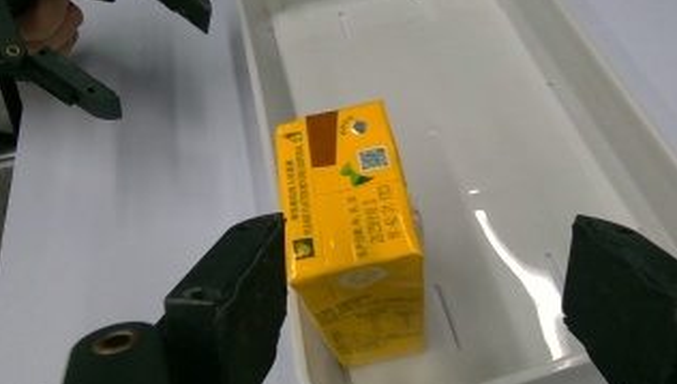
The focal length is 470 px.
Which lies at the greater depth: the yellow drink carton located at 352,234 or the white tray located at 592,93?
The white tray
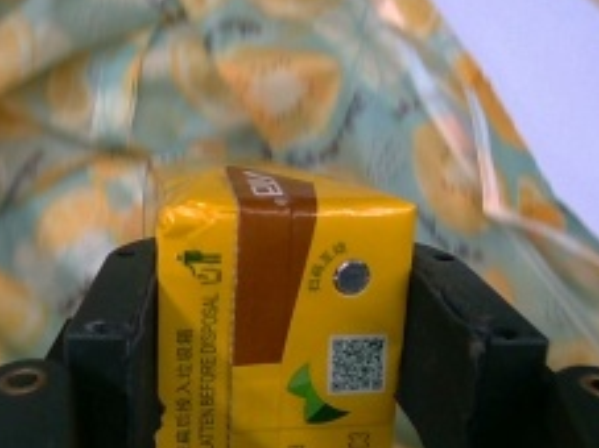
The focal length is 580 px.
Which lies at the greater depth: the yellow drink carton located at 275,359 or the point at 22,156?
The point at 22,156
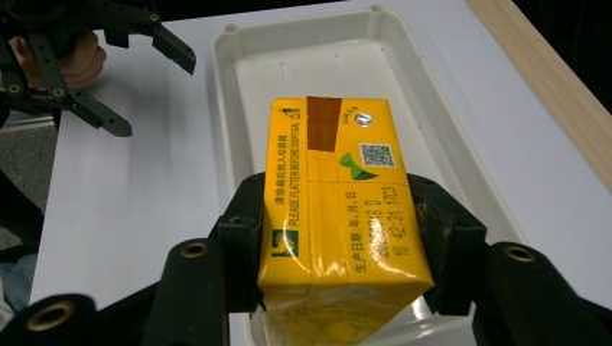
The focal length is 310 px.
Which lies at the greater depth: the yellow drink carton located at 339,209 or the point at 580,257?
The point at 580,257
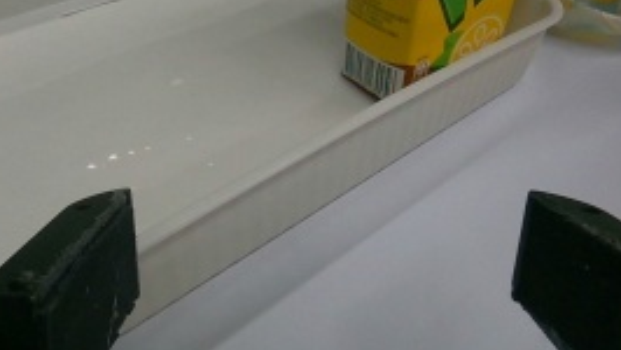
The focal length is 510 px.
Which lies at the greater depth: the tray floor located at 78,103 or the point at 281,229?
The tray floor located at 78,103
